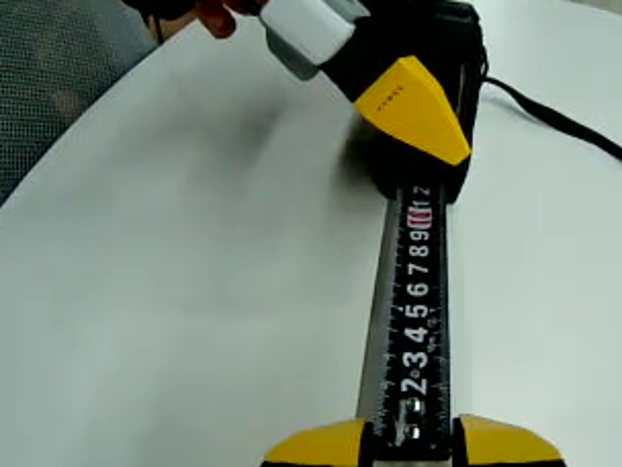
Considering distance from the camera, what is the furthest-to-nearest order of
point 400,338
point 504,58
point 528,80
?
point 504,58, point 528,80, point 400,338

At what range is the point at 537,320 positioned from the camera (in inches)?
6.25

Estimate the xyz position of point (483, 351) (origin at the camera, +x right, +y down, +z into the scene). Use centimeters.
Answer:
(6.5, 4.6, 15.3)

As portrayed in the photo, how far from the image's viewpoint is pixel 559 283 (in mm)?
169

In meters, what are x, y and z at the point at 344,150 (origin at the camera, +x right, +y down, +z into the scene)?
(0.019, -0.047, 0.245)

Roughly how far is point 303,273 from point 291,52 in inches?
3.93

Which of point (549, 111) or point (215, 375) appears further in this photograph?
point (549, 111)

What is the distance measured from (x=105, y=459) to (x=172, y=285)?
3.24 inches

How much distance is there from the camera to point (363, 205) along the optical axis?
21.2 cm

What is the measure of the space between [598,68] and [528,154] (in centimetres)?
19.0

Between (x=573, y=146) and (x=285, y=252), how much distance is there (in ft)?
0.632

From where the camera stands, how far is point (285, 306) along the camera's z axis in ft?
0.580

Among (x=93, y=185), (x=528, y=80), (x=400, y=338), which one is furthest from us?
(x=528, y=80)

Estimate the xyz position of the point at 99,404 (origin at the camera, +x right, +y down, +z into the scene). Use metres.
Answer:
(-0.089, 0.067, 0.151)

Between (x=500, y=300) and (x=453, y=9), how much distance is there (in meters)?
0.137

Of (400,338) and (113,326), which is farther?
(113,326)

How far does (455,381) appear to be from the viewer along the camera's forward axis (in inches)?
5.77

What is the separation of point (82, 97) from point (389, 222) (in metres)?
0.316

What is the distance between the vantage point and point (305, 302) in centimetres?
17.7

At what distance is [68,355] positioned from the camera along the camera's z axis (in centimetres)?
16.6

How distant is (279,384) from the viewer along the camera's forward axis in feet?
0.505

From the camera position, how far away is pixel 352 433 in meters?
0.092

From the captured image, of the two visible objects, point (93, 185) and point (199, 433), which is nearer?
point (199, 433)
